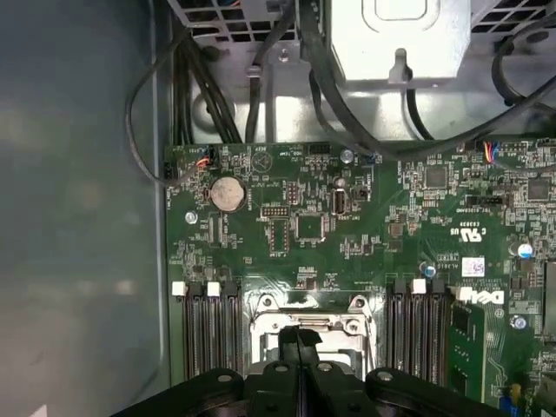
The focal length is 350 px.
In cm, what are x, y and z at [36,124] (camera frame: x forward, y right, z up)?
(10.8, -7.6, 2.8)

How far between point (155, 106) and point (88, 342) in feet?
0.434

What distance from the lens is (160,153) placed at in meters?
0.207

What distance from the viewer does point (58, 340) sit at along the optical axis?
0.122 m

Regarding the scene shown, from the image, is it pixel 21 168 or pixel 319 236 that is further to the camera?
pixel 319 236

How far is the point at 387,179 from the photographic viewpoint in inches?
8.00

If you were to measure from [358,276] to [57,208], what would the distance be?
15.8cm

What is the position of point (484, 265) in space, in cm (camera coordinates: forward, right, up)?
(20.2, 12.3, -3.1)

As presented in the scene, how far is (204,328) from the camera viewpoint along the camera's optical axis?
0.213m

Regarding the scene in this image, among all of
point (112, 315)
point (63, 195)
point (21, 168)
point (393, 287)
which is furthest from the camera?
point (393, 287)

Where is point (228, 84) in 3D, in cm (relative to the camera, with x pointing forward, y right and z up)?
(22.3, -3.0, 8.3)

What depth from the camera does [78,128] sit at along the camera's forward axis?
0.434 feet

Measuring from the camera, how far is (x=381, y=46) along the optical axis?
4.74 inches

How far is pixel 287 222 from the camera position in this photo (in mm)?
208

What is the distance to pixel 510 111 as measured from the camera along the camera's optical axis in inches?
7.16

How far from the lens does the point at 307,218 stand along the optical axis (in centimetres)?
20.7

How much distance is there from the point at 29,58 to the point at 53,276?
7.1 cm

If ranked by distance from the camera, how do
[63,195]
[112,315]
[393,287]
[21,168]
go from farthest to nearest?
[393,287] → [112,315] → [63,195] → [21,168]

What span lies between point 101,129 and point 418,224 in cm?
17.4

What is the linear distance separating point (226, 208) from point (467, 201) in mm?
141

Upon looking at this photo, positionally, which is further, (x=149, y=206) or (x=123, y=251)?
(x=149, y=206)

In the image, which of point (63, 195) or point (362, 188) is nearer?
point (63, 195)

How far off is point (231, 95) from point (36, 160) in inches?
5.39
